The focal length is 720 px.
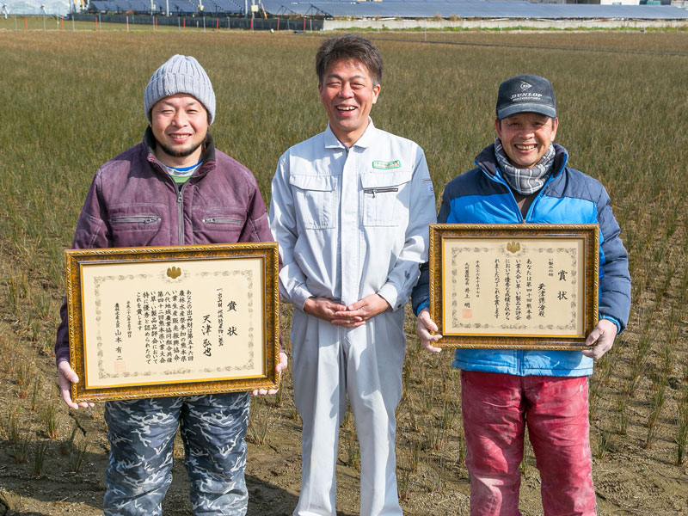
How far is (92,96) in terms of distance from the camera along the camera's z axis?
13.5m

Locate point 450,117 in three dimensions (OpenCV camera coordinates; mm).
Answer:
(1744, -2309, 11750)

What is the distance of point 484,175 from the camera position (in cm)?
249

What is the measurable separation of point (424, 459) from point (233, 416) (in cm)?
139

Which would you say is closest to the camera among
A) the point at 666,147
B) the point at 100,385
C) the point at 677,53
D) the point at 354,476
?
the point at 100,385

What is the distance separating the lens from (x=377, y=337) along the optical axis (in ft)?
8.77

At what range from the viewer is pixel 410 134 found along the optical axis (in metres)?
10.3

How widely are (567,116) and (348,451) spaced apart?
31.7ft

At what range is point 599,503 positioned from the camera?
312cm

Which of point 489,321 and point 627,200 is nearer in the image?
point 489,321

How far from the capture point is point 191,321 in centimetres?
228

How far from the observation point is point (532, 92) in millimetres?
2305

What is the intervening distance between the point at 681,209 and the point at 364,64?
5.70 m

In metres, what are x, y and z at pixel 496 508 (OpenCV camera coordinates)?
(0.53, 0.86, 2.46)

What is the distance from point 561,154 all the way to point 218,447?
4.89 ft

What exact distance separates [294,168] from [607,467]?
207cm

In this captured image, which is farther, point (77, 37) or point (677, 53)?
point (77, 37)

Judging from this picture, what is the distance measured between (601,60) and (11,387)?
2357 cm

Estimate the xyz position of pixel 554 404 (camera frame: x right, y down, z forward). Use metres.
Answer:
(0.70, 0.49, 2.38)

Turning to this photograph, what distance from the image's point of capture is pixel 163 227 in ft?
7.47

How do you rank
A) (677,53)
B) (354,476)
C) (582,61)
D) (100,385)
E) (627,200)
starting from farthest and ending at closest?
(677,53) → (582,61) → (627,200) → (354,476) → (100,385)

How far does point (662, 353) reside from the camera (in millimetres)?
4430

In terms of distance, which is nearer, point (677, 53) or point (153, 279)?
point (153, 279)
